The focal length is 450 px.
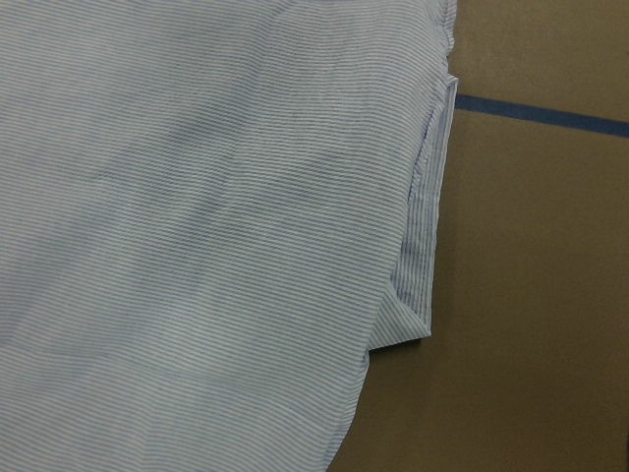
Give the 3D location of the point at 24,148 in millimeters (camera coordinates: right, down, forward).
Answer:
(-185, -54, 288)

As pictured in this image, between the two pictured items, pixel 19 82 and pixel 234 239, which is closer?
pixel 234 239

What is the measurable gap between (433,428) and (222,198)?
7.33 inches

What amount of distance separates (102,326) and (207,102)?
0.499ft

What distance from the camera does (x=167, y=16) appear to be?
0.308m

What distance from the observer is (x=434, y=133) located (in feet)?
0.947

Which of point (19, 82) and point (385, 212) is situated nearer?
point (385, 212)

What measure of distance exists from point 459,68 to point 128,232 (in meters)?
0.235

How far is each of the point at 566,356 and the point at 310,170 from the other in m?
0.191

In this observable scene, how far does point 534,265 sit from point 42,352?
302 mm

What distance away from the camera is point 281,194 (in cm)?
26.5

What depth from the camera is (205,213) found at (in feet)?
0.892

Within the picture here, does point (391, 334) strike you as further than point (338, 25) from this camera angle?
No

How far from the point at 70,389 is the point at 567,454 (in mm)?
295

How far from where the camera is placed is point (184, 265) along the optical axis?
0.274 metres

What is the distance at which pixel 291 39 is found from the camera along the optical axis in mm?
293

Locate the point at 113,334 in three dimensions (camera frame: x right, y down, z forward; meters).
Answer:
(-0.121, 0.060, 0.271)

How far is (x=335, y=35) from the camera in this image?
290mm

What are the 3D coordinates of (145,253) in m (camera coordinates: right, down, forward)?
(-0.102, 0.011, 0.273)

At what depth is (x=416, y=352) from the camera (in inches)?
10.89

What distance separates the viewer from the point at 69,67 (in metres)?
0.298
